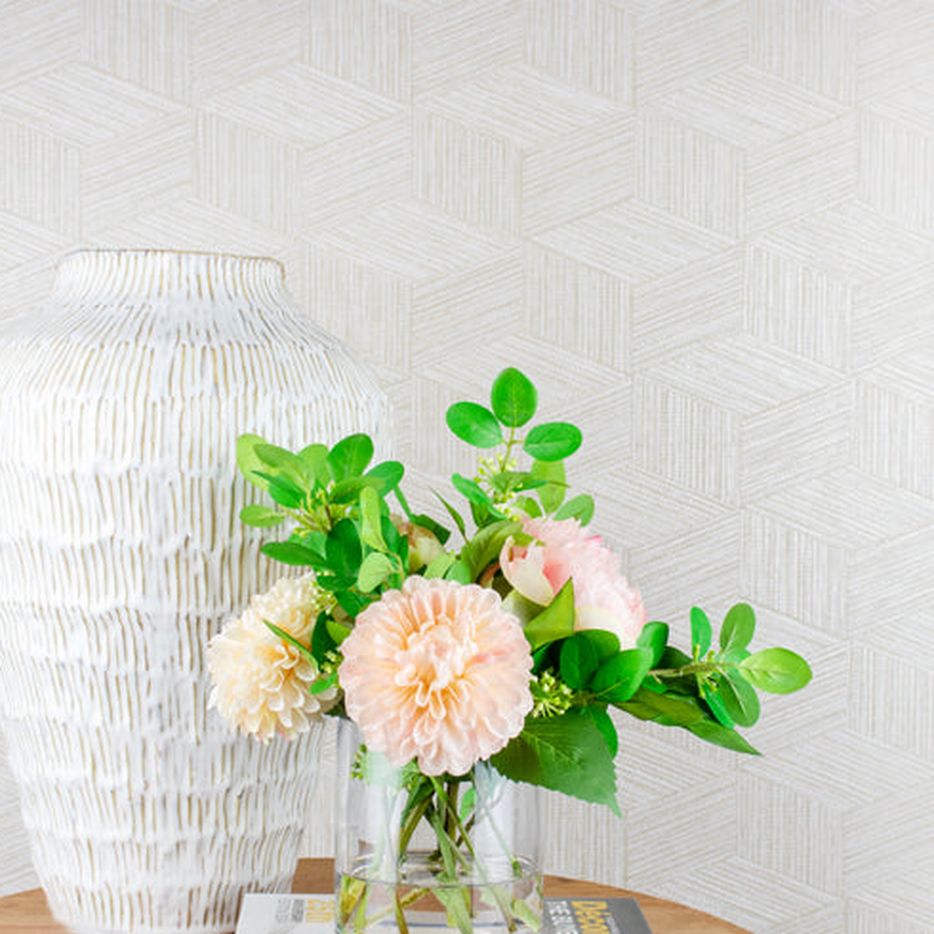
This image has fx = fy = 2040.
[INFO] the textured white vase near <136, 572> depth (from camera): 138 cm
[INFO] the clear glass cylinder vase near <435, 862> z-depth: 129 cm
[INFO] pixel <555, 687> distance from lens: 125 cm
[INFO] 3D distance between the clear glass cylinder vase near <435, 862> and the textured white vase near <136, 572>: 29 cm
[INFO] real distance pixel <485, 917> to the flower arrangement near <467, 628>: 21 cm
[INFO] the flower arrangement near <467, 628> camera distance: 118 cm
